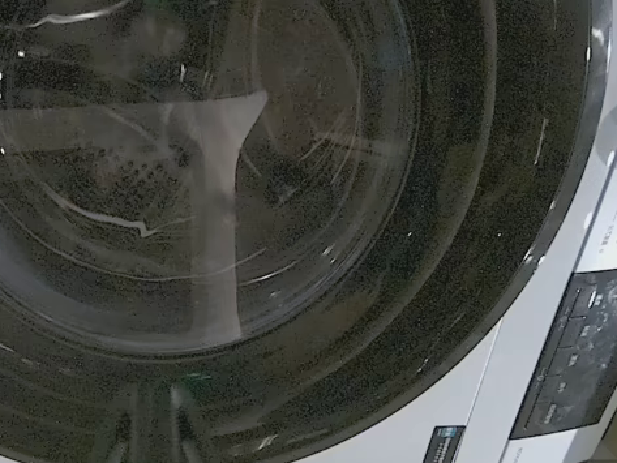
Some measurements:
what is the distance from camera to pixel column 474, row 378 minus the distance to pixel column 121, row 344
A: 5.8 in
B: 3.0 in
B
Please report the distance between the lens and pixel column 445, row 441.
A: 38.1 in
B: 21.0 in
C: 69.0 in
B
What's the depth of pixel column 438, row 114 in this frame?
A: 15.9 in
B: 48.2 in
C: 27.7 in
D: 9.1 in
A
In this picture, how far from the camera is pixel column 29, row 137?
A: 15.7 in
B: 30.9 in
A
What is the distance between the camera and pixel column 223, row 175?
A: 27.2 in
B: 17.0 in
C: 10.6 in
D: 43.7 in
B
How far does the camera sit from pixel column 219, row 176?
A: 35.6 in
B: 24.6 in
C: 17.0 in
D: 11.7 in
C
